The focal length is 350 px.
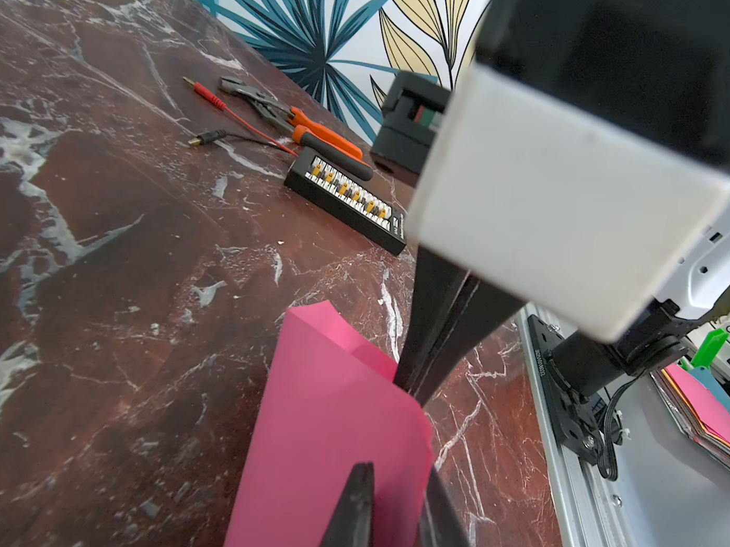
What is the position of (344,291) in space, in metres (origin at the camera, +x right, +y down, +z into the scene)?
(-0.017, 0.015, 0.308)

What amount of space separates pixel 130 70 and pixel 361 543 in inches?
16.62

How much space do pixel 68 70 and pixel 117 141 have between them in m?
0.082

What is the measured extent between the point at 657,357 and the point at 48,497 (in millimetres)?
457

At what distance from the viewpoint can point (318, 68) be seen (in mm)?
636

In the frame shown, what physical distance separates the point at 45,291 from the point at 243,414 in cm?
10.8

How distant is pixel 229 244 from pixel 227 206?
4.3cm

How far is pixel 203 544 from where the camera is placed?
0.484 ft

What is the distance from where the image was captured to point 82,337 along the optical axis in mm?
175

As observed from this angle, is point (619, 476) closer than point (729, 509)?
Yes

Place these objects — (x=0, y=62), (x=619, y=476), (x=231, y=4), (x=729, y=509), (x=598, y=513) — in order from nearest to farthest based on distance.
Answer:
1. (x=0, y=62)
2. (x=598, y=513)
3. (x=619, y=476)
4. (x=729, y=509)
5. (x=231, y=4)

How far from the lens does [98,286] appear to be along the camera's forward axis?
0.640ft

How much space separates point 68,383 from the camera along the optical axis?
160 mm

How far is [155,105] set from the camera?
0.333 metres

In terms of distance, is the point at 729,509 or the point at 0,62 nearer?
the point at 0,62

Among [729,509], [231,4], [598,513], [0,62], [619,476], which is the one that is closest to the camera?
[0,62]

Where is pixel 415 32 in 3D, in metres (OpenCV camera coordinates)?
(0.084, -0.367, 0.568)

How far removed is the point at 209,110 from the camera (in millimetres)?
381

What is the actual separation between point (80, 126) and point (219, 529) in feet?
0.876

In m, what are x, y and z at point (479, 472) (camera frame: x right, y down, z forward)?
(0.086, 0.138, 0.254)

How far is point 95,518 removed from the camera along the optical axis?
13.7 cm

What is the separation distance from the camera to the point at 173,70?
1.292 ft
